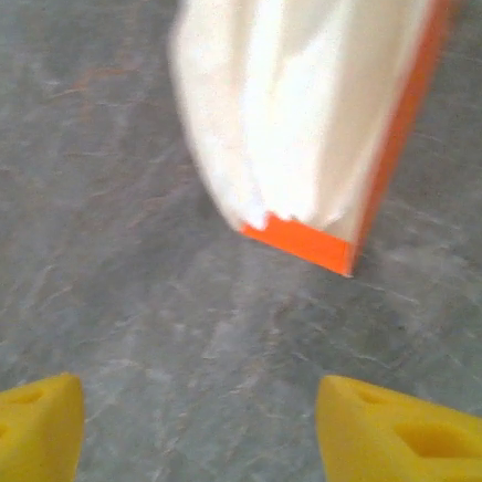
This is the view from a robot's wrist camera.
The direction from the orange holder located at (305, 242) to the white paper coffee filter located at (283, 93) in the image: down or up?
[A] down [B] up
[B] up
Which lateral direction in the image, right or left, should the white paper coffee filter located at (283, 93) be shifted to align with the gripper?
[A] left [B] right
[A] left
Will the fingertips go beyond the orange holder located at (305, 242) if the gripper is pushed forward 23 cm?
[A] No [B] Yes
[B] Yes
